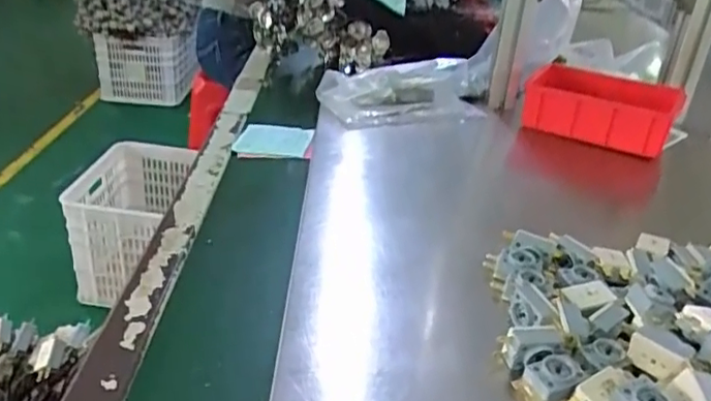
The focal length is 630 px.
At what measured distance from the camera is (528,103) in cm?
92.4

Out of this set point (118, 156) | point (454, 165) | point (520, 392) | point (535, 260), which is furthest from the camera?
point (118, 156)

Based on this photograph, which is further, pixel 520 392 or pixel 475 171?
pixel 475 171

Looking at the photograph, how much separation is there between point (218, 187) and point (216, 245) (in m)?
0.139

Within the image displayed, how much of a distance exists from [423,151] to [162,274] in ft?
1.739

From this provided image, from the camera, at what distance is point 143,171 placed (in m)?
1.928

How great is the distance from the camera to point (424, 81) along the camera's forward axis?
38.36 inches

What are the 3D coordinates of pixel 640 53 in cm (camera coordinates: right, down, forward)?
(43.6, -22.5, 95.8)

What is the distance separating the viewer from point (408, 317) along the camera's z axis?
19.55 inches

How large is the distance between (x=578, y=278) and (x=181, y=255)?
13.98 inches

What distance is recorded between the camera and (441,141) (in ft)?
3.162

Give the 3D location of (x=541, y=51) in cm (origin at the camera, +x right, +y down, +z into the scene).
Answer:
(31.1, -25.1, 105.0)

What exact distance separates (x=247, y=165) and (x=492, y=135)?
404mm

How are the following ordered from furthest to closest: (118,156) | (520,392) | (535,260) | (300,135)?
(118,156), (300,135), (535,260), (520,392)

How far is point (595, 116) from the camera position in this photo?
0.856 metres

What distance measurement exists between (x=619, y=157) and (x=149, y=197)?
152.6 centimetres

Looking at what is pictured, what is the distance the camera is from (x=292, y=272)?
1.778 feet

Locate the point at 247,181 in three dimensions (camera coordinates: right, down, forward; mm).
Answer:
(-132, -23, 763)

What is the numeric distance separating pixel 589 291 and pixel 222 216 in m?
0.368

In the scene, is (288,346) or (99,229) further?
(99,229)

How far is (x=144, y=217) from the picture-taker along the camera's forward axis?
5.239 ft

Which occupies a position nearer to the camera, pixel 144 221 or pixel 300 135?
pixel 300 135

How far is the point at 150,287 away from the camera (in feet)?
1.729
